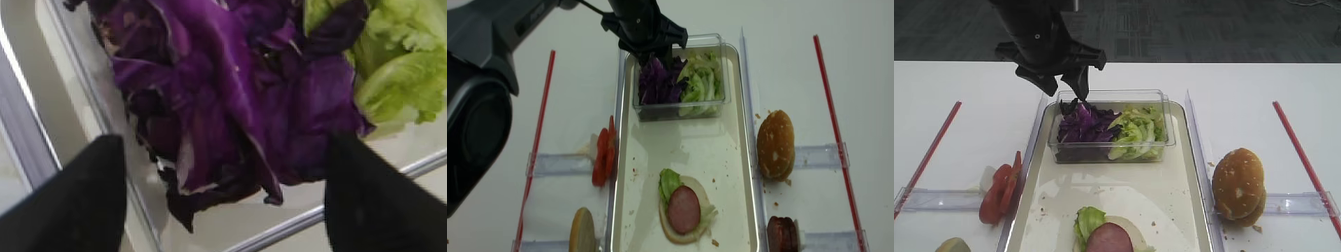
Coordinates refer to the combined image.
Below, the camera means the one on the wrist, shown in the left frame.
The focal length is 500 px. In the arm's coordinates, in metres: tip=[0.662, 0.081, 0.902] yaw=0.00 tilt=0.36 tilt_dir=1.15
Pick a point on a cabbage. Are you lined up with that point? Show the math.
Cabbage: pixel (223, 77)
Spot straight below the gripper: (194, 115)
Offset right in the picture ≈ 0.011 m
Offset up in the picture ≈ 0.015 m
Picture right, in the arm's axes = (cos(yaw), sin(yaw)) = (cos(0.00), sin(0.00)) = (1.000, 0.000)
Picture up, in the arm's axes = (-sin(yaw), cos(yaw)) = (0.000, 1.000)
Move = offset right × picture right + offset up × picture up = 0.011 × (1.000, 0.000) + 0.015 × (0.000, 1.000) = (0.011, 0.015) m
New position = tip + move = (0.662, 0.081) + (0.011, 0.015) = (0.673, 0.096) m
Length of the move = √(0.011² + 0.015²) = 0.019 m
Lined up (within 0.02 m)? 0.019 < 0.02, so yes
